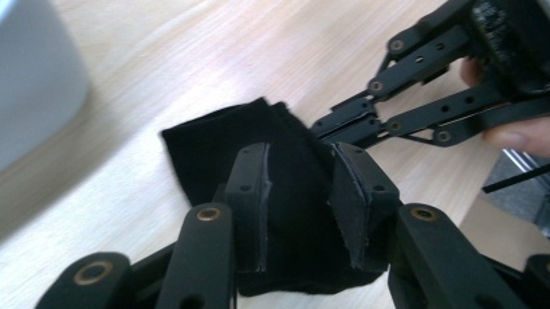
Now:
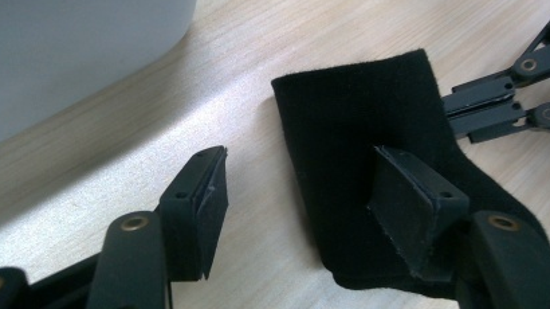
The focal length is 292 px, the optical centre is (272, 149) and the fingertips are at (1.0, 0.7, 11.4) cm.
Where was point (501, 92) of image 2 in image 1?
[359, 111]
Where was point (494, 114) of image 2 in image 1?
[359, 130]
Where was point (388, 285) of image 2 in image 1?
[279, 288]
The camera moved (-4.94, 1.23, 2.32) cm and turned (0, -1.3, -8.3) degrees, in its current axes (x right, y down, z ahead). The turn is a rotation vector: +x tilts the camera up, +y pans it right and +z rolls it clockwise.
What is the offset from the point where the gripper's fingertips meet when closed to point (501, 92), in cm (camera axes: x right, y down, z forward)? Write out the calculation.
Match in image 1: (359, 111)
Lens distortion: small
Without the rotation = (359, 111) rotated by (0, 1.3, 8.3) degrees = (371, 124)
Parallax in x = 371 − 501 = -130 px
Pixels from centre = 371 − 272 = 99 px
Depth = (focal length × move right − pixels from centre × move ahead) ÷ parallax = (292 × (-4.94) − 99 × 2.32) ÷ (-130) = (-1442.48 − 229.68) ÷ (-130) = -1672.16 ÷ (-130) = 12.9 cm
Right of the camera = (x − centre x) × depth ÷ focal length = (501 − 272) × 12.9 ÷ 292 = 10.1 cm
Down from the camera = (y − centre y) × depth ÷ focal length = (92 − 149) × 12.9 ÷ 292 = -2.5 cm
From the fingertips = (right, down, depth) − fingertips = (10.1, -2.5, 12.9) − (1.0, 0.7, 11.4) = (9.1, -3.2, 1.5) cm
Between the fingers? no
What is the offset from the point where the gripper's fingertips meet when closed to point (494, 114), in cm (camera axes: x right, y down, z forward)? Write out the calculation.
Match in image 1: (359, 130)
Lens distortion: small
Without the rotation = (359, 130) rotated by (0, 1.3, 8.3) degrees = (368, 143)
Parallax in x = 368 − 494 = -126 px
Pixels from centre = 368 − 272 = 96 px
Depth = (focal length × move right − pixels from centre × move ahead) ÷ parallax = (292 × (-4.94) − 96 × 2.32) ÷ (-126) = (-1442.48 − 222.72) ÷ (-126) = -1665.2 ÷ (-126) = 13.2 cm
Right of the camera = (x − centre x) × depth ÷ focal length = (494 − 272) × 13.2 ÷ 292 = 10.0 cm
Down from the camera = (y − centre y) × depth ÷ focal length = (114 − 149) × 13.2 ÷ 292 = -1.6 cm
From the fingertips = (right, down, depth) − fingertips = (10.0, -1.6, 13.2) − (1.0, 0.7, 11.4) = (9.0, -2.3, 1.8) cm
Between the fingers? no
